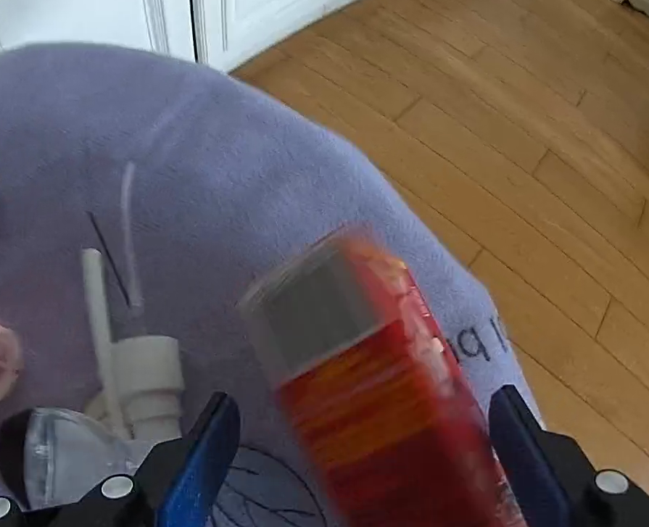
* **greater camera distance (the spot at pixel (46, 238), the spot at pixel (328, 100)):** the spot at pixel (328, 100)
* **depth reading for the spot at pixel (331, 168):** 17.1cm
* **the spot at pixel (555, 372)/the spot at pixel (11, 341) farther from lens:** the spot at pixel (555, 372)
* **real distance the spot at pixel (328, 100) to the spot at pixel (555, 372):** 73.6cm
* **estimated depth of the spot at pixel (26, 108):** 17.3cm
